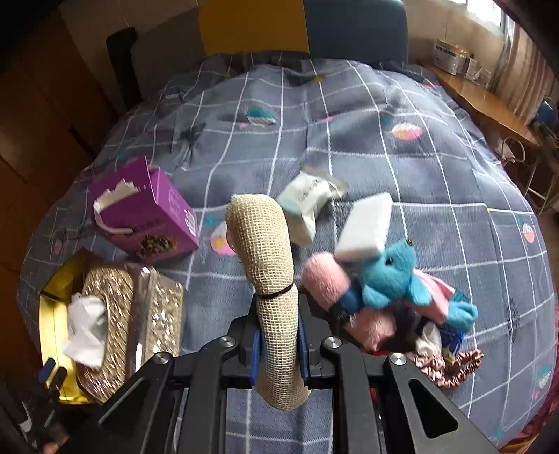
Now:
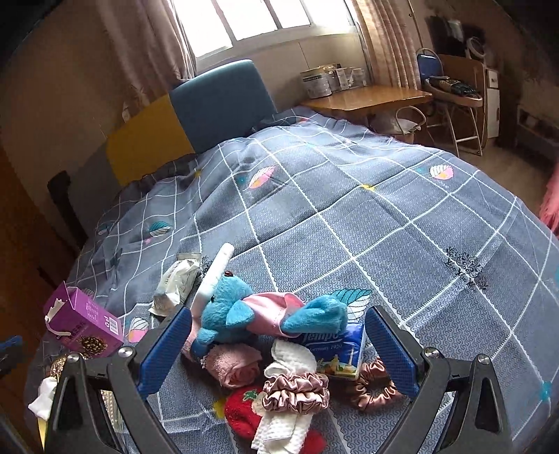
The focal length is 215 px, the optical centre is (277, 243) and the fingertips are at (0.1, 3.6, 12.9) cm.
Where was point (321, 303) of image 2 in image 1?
[473, 308]
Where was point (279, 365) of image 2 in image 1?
[430, 346]
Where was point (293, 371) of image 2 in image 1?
[436, 353]
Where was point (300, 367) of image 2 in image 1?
[438, 350]
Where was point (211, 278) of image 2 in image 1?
[381, 232]
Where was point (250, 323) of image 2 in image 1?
[429, 307]
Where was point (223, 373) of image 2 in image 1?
[376, 338]
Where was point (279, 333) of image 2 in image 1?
[440, 321]
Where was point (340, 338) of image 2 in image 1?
[454, 333]
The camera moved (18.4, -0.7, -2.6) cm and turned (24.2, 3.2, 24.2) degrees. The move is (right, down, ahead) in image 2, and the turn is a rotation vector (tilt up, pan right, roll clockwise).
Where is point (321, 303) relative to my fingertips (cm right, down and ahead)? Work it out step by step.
Same point in image 1: (473, 308)
Lens distortion: too large to triangulate
Depth ~ 16.0 cm
Right of the camera ~ 3.4 cm
Down from the camera ~ 4.6 cm
Offset = (right, down, depth) - fingertips = (3.4, 4.6, 16.0) - (0.1, 3.6, 12.9) = (3.3, 1.0, 3.1) cm
If I closed now, would that point be between the fingertips? no
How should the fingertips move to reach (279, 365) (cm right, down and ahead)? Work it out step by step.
Same point in image 1: (430, 346)
Lens distortion: too large to triangulate
Depth ~ 15.1 cm
Right of the camera ~ 0.1 cm
Down from the camera ~ 9.7 cm
Offset = (right, down, depth) - fingertips = (0.1, 9.7, 15.1) - (0.1, 3.6, 12.9) = (0.0, 6.1, 2.2) cm
If I closed now, would that point be between the fingertips? no
